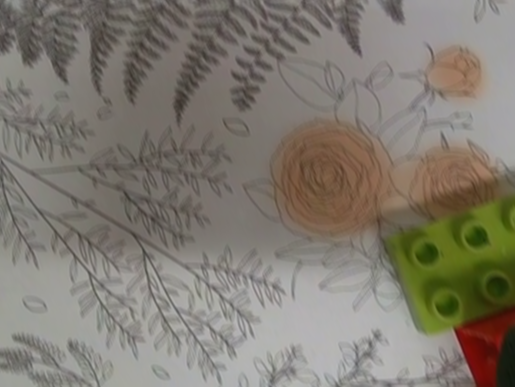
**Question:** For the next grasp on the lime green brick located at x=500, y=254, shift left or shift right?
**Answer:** right

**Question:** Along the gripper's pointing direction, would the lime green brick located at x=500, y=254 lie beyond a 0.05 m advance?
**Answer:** Yes.

